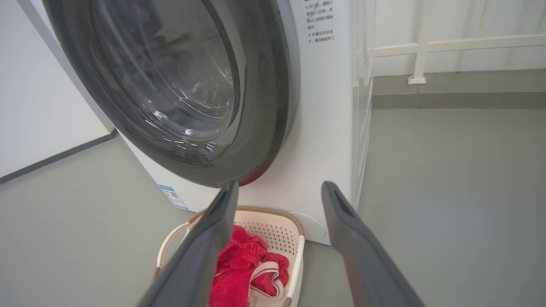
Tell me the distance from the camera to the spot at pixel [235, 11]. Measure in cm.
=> 21.2
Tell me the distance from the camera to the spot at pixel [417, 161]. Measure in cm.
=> 64.1
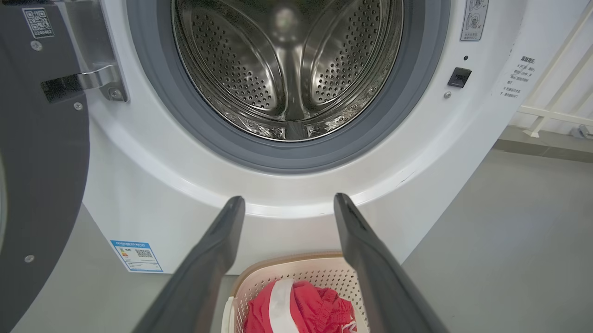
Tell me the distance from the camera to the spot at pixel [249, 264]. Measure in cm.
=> 44.3
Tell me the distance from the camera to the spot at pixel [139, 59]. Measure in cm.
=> 21.5
